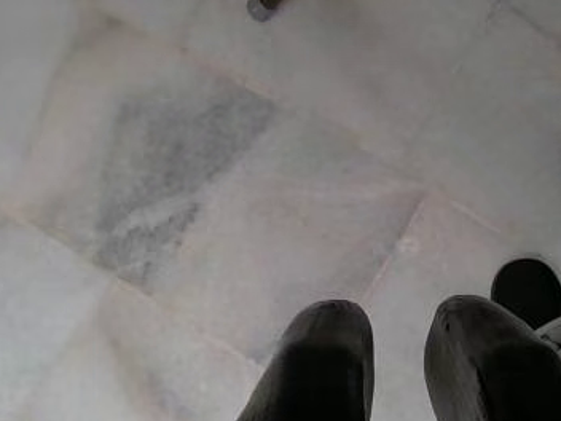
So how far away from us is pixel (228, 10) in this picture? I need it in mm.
745
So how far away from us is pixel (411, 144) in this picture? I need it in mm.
667
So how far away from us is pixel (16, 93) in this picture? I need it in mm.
823
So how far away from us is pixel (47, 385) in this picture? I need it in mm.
767
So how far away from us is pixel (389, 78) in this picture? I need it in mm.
681
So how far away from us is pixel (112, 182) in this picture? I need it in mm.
766
